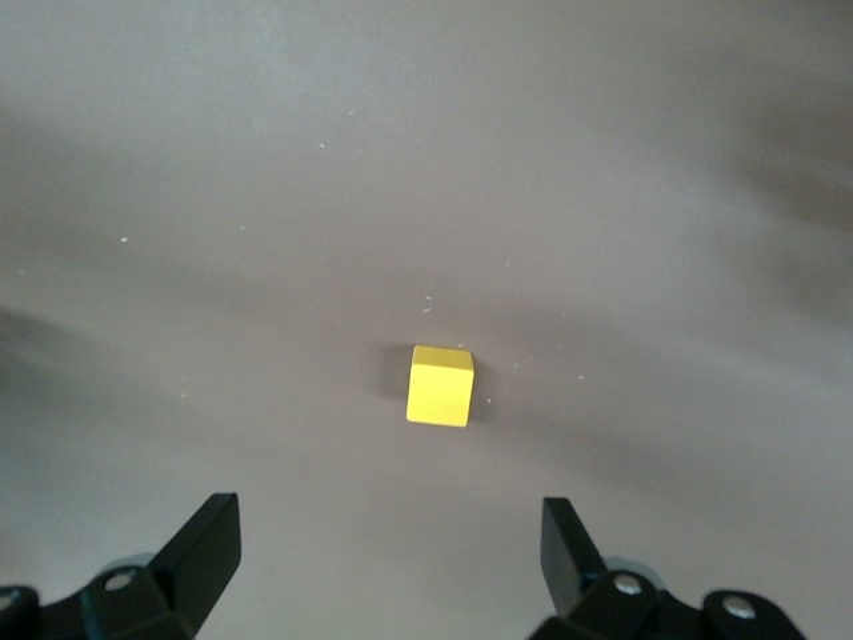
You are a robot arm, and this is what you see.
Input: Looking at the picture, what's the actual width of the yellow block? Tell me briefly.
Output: The yellow block: about 4.8 centimeters.
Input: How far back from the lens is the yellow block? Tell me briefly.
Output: Approximately 40.3 centimeters.
